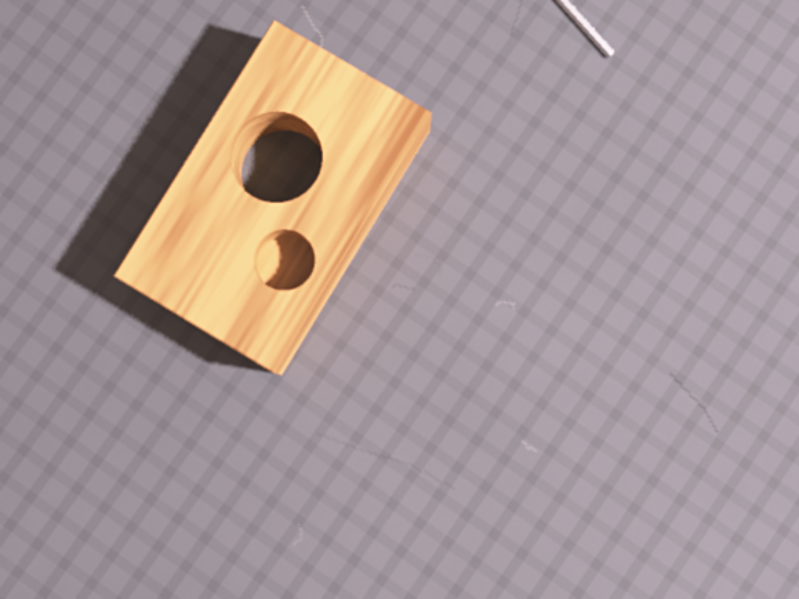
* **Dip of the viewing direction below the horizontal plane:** 85°
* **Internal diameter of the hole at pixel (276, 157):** 3 cm
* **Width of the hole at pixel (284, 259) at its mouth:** 2 cm
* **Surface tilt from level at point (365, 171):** 0°
